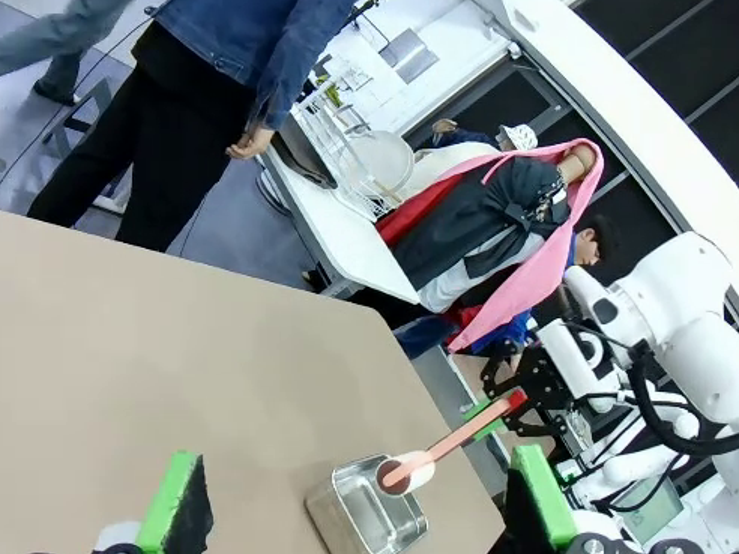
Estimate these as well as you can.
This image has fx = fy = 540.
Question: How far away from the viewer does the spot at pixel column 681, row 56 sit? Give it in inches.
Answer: 148.5 inches

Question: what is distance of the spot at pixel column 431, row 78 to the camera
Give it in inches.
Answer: 199.3 inches

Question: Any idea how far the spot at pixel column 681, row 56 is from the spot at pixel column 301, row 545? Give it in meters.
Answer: 4.708 meters

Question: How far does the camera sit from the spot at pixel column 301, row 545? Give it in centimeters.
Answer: 54.1 centimeters

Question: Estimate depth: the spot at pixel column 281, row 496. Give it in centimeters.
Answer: 57.4 centimeters

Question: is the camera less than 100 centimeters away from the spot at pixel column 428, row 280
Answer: No

